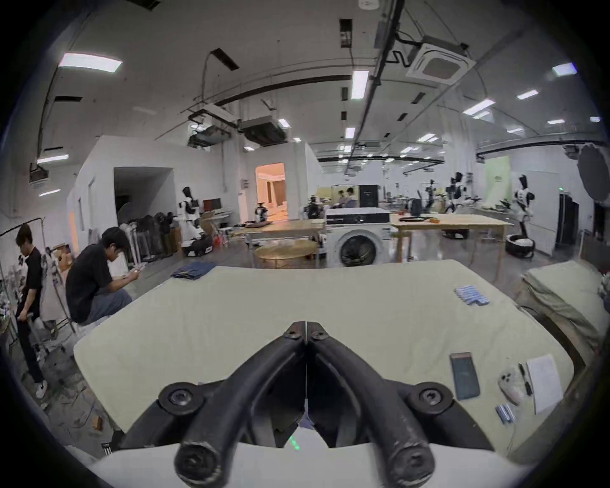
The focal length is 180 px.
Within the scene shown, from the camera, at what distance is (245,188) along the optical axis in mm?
6273

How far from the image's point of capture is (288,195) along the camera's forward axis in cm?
639.9

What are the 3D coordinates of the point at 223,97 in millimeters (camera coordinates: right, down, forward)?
(-2617, -4692, 4136)

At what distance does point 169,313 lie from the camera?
65.1 cm

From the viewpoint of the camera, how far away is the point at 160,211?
167.31 inches

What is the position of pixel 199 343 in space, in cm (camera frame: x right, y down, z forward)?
(-37.8, 35.6, 51.1)

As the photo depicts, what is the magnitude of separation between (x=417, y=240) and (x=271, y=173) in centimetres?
540.5

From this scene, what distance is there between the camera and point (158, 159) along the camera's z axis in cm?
334.6

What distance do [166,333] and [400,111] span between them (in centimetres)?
975.9

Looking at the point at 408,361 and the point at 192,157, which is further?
the point at 192,157

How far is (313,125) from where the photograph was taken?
7.174 meters

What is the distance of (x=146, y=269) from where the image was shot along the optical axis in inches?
116.57

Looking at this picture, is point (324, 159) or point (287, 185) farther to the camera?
point (324, 159)

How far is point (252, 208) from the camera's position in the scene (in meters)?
6.537

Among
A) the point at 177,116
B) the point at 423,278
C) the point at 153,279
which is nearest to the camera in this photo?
the point at 423,278

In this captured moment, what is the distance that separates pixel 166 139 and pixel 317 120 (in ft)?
20.664

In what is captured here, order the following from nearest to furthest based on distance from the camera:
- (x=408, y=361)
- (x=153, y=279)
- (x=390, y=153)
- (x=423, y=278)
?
(x=408, y=361) → (x=423, y=278) → (x=153, y=279) → (x=390, y=153)

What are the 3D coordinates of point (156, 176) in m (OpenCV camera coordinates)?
(-4.497, -2.044, 4.008)

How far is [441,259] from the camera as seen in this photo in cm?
252.5

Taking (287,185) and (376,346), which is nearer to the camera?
(376,346)

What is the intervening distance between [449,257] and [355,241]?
2298 millimetres

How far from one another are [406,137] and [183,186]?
28.890 ft

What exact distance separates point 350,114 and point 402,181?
12.651 ft
